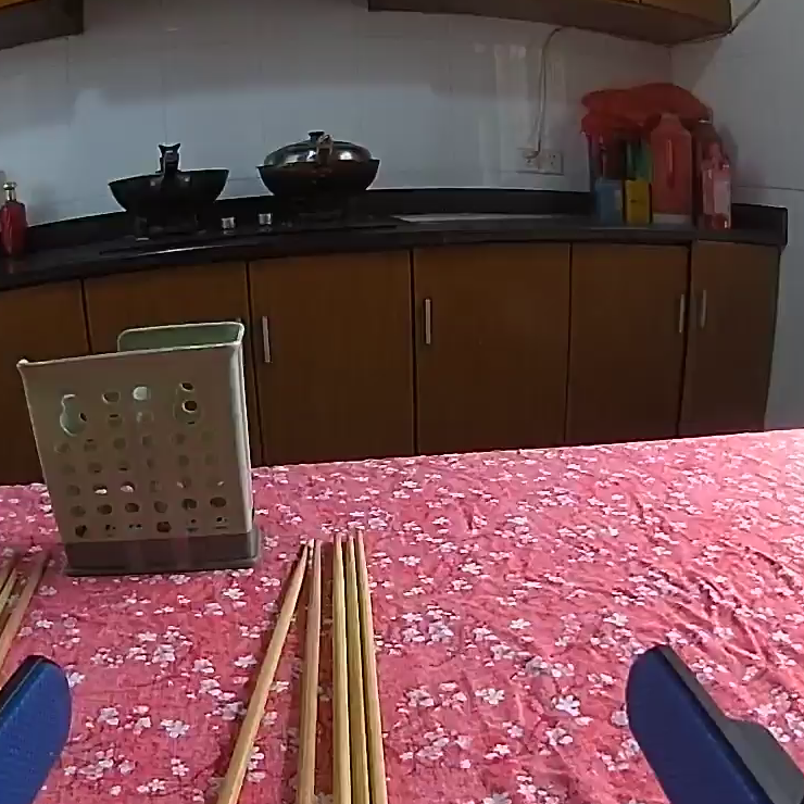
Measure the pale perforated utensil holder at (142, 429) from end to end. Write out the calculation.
Real size ≈ 15.7 cm
Edges: (130, 330), (148, 571)
Size in pixels = √((148 − 130)² + (571 − 330)²) = 242 px
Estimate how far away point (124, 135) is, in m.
1.776
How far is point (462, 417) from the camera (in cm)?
168.5
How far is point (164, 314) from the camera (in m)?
1.460
